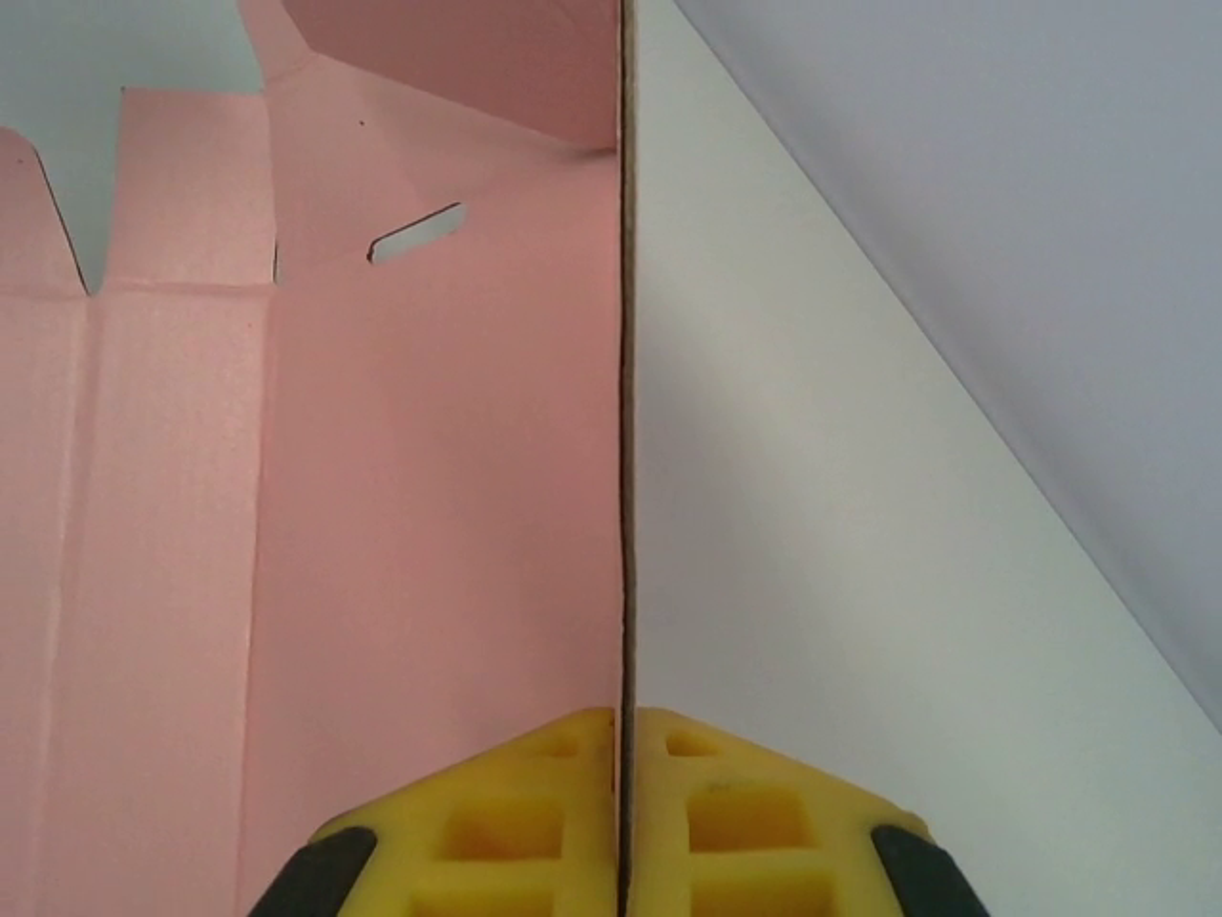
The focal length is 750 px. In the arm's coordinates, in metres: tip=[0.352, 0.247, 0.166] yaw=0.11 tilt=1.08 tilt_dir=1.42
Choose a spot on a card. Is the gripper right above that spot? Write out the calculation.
Card: pixel (382, 499)
Where the gripper would land: (393, 844)
Error right in the picture ≈ -0.029 m
Error up in the picture ≈ 0.060 m
Picture right, in the arm's axes = (cos(yaw), sin(yaw)) = (cos(0.11), sin(0.11)) = (0.994, 0.110)
Picture up, in the arm's axes = (-sin(yaw), cos(yaw)) = (-0.110, 0.994)
Move = error right × picture right + error up × picture up = -0.029 × (0.994, 0.110) + 0.060 × (-0.110, 0.994) = (-0.035, 0.056) m
New position = tip + move = (0.352, 0.247) + (-0.035, 0.056) = (0.317, 0.303) m
Distance to move = √((-0.035)² + 0.056²) = 0.066 m
Lined up (within 0.02 m)? 0.066 ≥ 0.02, so no
